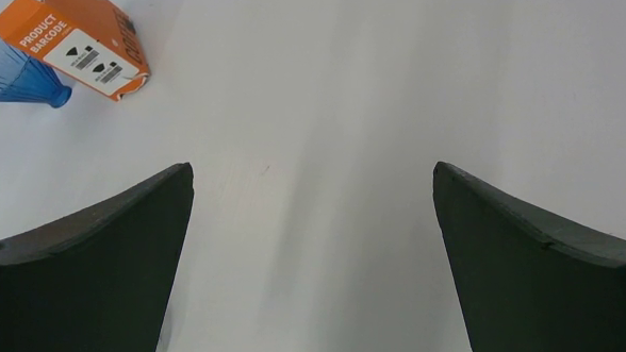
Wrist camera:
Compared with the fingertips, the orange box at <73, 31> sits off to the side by 0.229 m to the left.
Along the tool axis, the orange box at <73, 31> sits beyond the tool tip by 0.238 m.
